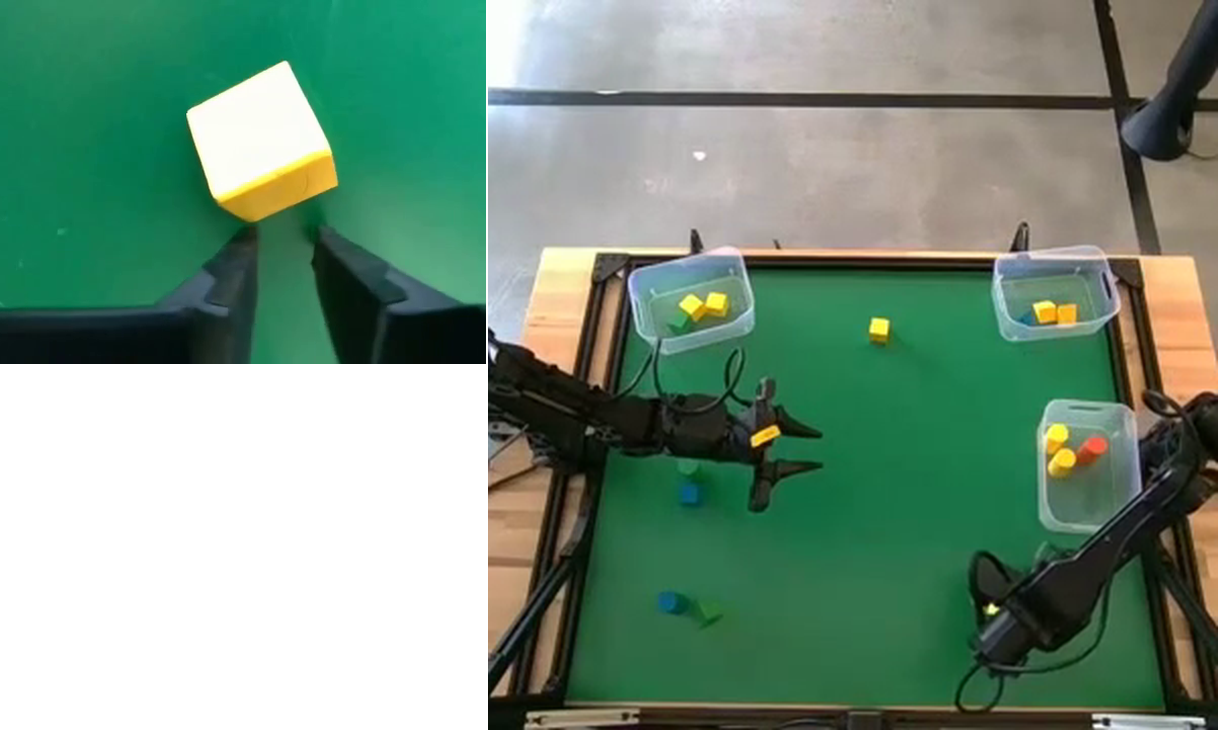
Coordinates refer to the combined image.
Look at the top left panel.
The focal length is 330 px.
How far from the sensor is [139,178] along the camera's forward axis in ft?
0.35

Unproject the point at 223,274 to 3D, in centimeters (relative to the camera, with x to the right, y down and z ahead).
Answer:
(-0.4, 2.0, 7.1)

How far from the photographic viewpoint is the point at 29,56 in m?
0.09

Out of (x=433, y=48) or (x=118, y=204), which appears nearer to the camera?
(x=433, y=48)

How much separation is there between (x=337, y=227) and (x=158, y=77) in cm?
7.7

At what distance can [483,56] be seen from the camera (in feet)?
0.29

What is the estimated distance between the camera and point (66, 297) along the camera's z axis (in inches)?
5.20

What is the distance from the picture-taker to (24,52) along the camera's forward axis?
3.65 inches

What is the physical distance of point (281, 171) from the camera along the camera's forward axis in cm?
7.4

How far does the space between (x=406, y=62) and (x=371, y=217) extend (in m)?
0.05

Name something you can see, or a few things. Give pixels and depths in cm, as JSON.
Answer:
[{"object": "yellow block", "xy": [261, 142], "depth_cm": 7.7}]

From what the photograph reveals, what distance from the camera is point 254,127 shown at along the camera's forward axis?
7.8 centimetres

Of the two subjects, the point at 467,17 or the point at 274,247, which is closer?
the point at 467,17

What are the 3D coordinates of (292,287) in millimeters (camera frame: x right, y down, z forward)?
(19, 41, 127)

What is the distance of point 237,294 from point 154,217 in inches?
2.35

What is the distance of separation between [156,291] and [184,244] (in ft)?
0.09

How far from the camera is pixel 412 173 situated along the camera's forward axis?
0.10 metres
